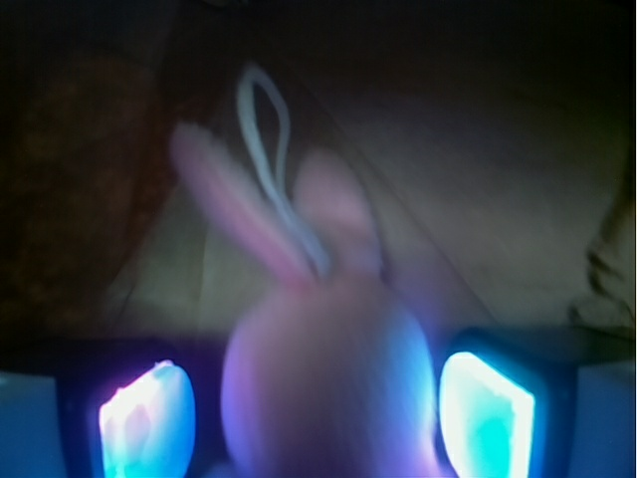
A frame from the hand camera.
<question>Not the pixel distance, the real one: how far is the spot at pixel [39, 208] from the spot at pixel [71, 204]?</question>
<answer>About 1.1 cm.</answer>
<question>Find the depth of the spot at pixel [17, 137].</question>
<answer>About 9.4 cm.</answer>
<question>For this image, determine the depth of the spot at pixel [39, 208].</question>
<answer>About 9.3 cm.</answer>
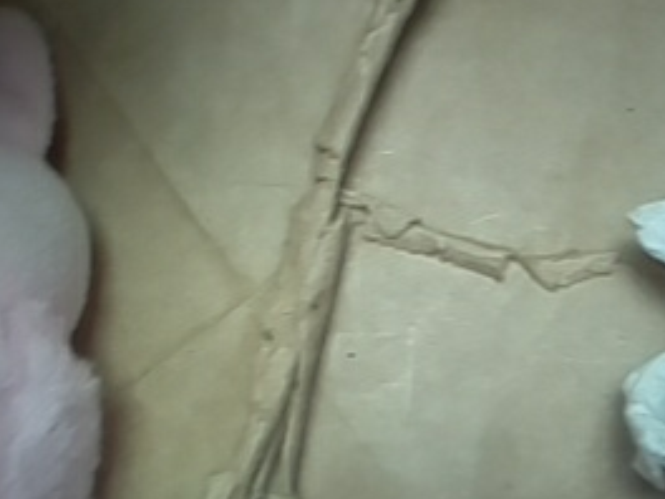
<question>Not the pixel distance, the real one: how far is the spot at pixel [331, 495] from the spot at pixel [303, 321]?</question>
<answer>About 2.7 cm.</answer>
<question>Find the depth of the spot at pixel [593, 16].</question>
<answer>About 13.7 cm.</answer>
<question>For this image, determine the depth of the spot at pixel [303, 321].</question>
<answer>About 12.7 cm.</answer>
